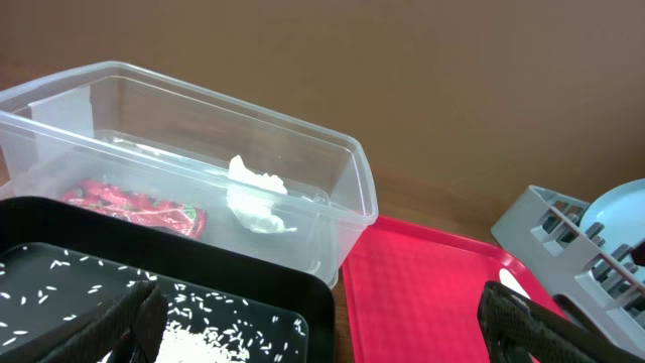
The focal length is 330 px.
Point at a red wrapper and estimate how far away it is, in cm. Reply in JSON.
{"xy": [95, 196], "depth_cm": 29.4}
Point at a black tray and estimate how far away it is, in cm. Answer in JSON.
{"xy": [269, 290], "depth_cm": 28.6}
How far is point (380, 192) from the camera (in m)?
0.564
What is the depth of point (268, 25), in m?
0.522
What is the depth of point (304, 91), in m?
0.574
